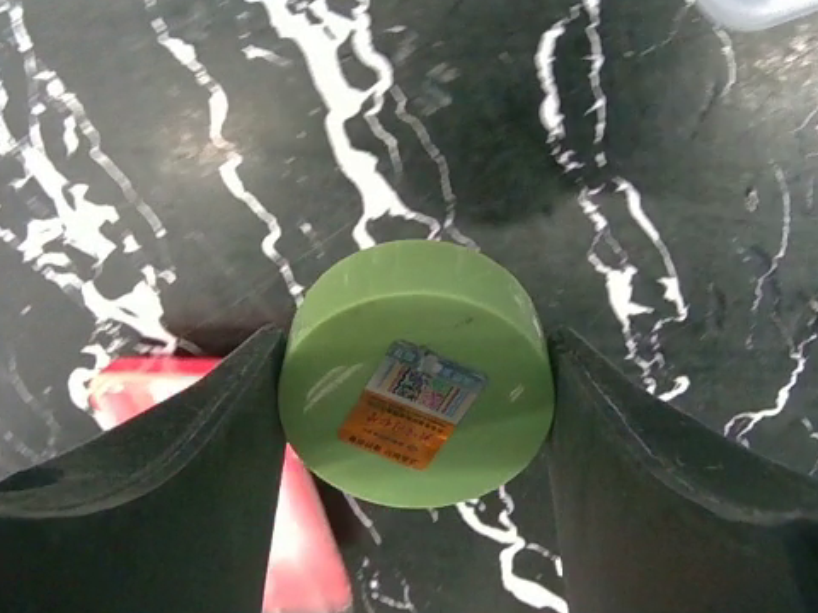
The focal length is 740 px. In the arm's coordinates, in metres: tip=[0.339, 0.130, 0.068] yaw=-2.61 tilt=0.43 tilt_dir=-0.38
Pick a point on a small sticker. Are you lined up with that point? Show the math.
Small sticker: at (423, 389)
Going straight down, the gripper lands at: (417, 342)
Error right in the picture ~ 0.007 m
Error up in the picture ~ 0.005 m (measured parallel to the ground, though from here the point appears below the landing spot)
Picture right, in the arm's axes = (cos(yaw), sin(yaw)) = (cos(-2.61), sin(-2.61)) = (-0.862, -0.507)
Picture up, in the arm's axes = (-sin(yaw), cos(yaw)) = (0.507, -0.862)
Move = error right * picture right + error up * picture up = 0.007 * (-0.862, -0.507) + 0.005 * (0.507, -0.862) = (-0.003, -0.008) m
New position = tip + move = (0.339, 0.130) + (-0.003, -0.008) = (0.336, 0.122) m
Distance to move = sqrt((-0.003)**2 + (-0.008)**2) = 0.009 m
Lined up (within 0.02 m)? 0.009 < 0.02, so yes
